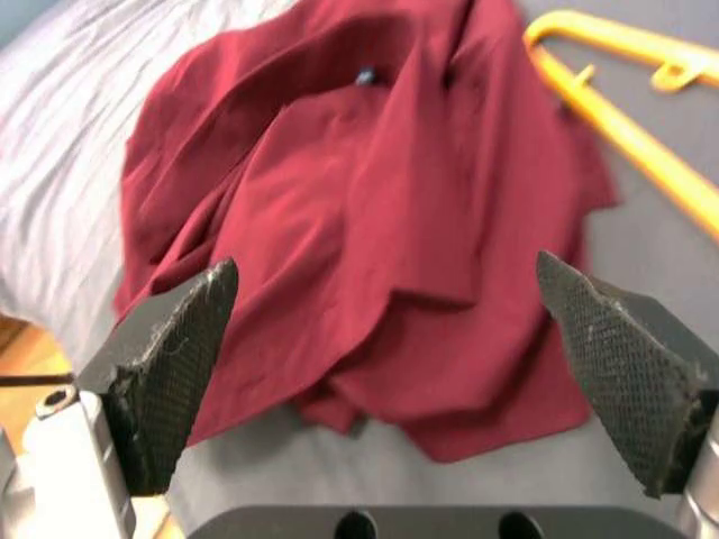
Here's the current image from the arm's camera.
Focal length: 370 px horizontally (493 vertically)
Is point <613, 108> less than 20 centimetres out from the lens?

No

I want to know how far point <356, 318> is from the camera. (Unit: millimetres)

About 224 millimetres

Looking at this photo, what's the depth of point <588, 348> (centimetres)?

About 9.4 centimetres

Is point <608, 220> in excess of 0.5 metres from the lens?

No

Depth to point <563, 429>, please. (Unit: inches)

About 7.6 inches

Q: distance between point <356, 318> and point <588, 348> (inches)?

About 5.7 inches

